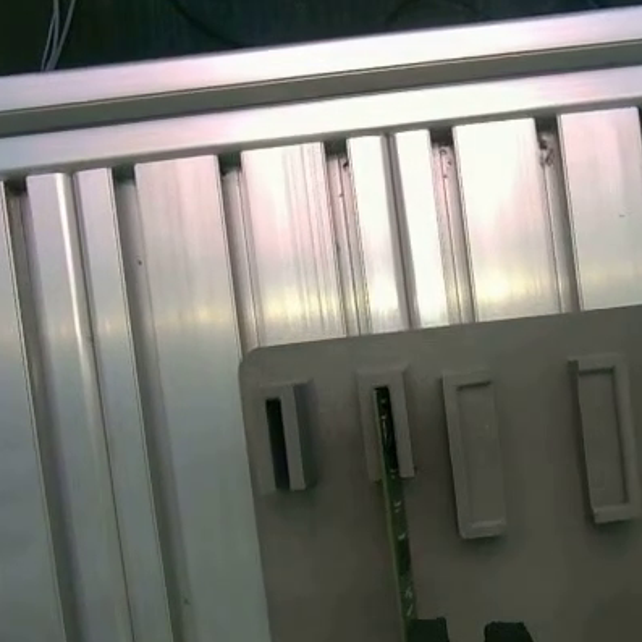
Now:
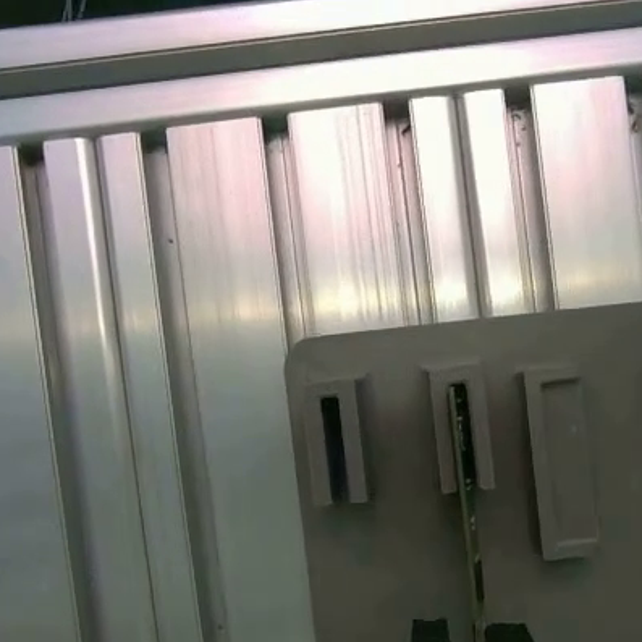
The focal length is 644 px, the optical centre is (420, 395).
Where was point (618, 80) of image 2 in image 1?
[530, 121]
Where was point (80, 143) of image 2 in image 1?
[58, 177]
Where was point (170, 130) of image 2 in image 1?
[138, 165]
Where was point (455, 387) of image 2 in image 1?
[378, 390]
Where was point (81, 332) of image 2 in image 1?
[61, 342]
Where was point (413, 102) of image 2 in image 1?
[350, 141]
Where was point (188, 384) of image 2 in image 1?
[155, 387]
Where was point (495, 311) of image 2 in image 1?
[423, 322]
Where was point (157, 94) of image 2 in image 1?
[127, 134]
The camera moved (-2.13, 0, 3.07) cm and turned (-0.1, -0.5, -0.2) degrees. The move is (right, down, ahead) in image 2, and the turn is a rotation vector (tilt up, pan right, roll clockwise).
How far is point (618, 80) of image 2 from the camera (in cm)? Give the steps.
Match in image 1: (530, 121)
Lens distortion: small
With the camera's turn undone = (530, 121) rotated by (0.1, 0.5, 0.2) degrees = (537, 120)
Disparity in x = 537 − 618 = -81 px
Pixels from centre = 537 − 420 = 117 px
Depth = (focal length × move right − pixels from centre × move ahead) ÷ disparity = (644 × (-2.13) − 117 × 3.07) ÷ (-81) = (-1371.72 − 359.19) ÷ (-81) = -1730.91 ÷ (-81) = 21.4 cm
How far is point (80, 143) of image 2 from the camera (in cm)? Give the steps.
Match in image 1: (58, 177)
Lens distortion: small
With the camera's turn undone = (58, 177) rotated by (0.1, 0.5, 0.2) degrees = (66, 176)
Disparity in y = 176 − 143 = 33 px
Pixels from centre = 176 − 395 = -219 px
Depth = (focal length × move down − pixels from centre × move ahead) ÷ disparity = (644 × 0 − (-219) × 3.07) ÷ 33 = (0 − (-672.33)) ÷ 33 = 672.33 ÷ 33 = 20.4 cm
